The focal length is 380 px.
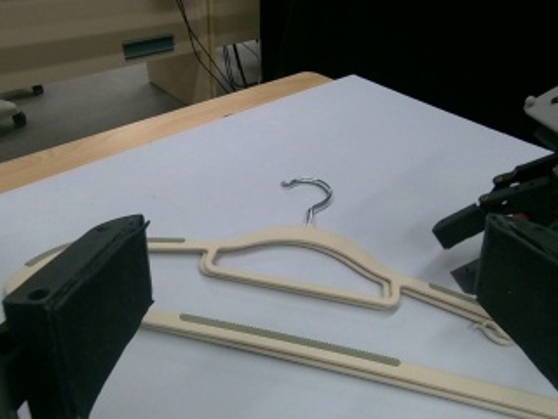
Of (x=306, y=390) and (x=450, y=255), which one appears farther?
(x=450, y=255)

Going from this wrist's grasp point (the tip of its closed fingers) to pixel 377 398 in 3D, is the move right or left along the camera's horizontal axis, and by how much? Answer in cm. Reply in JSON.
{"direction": "right", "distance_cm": 5.3}

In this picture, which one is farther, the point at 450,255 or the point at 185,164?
the point at 185,164

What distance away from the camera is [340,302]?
290mm

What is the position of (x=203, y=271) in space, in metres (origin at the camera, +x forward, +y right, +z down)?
(0.304, -0.061, 0.050)

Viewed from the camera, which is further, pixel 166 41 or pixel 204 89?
pixel 204 89

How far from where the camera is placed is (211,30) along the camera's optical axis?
5.189 feet

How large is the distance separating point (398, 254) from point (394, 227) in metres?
0.035

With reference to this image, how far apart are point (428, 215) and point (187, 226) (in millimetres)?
235

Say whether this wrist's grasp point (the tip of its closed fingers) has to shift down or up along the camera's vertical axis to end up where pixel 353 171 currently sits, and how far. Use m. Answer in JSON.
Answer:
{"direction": "up", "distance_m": 0.050}

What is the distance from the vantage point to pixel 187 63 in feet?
5.798

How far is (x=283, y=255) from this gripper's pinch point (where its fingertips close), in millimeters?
214

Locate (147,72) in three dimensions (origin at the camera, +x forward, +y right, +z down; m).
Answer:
(2.189, -0.769, -0.799)

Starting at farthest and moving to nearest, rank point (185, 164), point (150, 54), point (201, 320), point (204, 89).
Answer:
point (204, 89)
point (150, 54)
point (185, 164)
point (201, 320)

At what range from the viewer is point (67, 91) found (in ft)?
6.362

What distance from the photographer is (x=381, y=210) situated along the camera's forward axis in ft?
1.252

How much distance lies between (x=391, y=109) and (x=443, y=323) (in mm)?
374

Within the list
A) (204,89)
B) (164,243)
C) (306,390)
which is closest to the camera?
(306,390)

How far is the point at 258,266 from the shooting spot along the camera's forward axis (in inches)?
12.36

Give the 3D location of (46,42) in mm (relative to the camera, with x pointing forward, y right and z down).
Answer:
(1213, -759, -543)

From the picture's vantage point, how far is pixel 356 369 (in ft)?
0.807

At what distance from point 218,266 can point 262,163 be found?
0.161m

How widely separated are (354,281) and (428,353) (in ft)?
0.244

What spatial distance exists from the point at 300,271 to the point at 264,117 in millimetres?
279

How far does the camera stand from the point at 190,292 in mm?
289

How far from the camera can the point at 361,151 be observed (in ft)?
1.543

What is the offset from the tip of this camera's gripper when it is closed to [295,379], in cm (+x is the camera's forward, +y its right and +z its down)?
(12.8, 0.2, 10.1)
